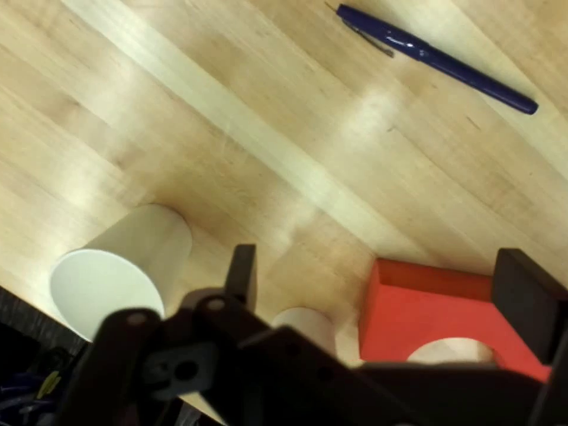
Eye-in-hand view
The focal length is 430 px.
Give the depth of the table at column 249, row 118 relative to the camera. 31.1 cm
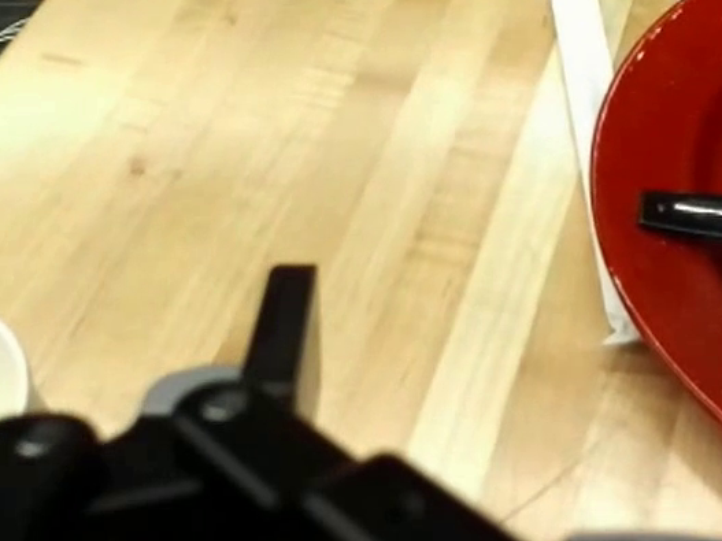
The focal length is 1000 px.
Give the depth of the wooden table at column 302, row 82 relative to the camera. 45.0 cm
